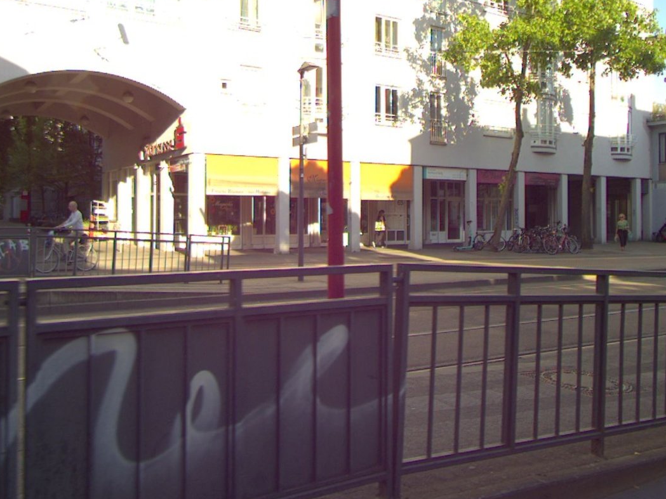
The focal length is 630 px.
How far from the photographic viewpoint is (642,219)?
37.1m

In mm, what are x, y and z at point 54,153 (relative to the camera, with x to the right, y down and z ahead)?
(-14555, -4799, 31533)

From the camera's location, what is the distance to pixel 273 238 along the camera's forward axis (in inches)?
905

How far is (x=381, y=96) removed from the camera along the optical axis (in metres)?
25.8

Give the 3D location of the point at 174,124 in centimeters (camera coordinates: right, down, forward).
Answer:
(-567, -429, 2182)

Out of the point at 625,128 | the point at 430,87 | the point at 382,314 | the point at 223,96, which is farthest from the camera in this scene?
the point at 625,128

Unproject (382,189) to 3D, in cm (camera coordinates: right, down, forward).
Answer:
(202, -237, 2581)

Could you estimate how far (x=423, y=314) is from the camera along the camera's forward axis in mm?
9660

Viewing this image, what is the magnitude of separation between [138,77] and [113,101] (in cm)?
596

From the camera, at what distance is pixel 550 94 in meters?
31.5

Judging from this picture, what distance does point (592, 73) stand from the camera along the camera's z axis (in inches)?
1325

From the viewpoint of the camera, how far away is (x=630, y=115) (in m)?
35.8

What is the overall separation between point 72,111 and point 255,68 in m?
11.5

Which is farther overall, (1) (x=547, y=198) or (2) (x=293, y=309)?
(1) (x=547, y=198)

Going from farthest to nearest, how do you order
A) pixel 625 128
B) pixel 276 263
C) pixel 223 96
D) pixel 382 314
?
pixel 625 128 > pixel 223 96 > pixel 276 263 > pixel 382 314

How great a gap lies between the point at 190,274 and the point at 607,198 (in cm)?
3401

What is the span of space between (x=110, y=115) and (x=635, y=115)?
28.5m

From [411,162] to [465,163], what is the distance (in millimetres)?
3161

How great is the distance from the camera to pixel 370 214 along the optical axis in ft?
95.5

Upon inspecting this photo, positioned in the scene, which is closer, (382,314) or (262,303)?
(382,314)

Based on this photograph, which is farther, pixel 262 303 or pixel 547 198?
pixel 547 198

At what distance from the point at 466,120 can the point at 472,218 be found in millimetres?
4263

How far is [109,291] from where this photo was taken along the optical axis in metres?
9.83
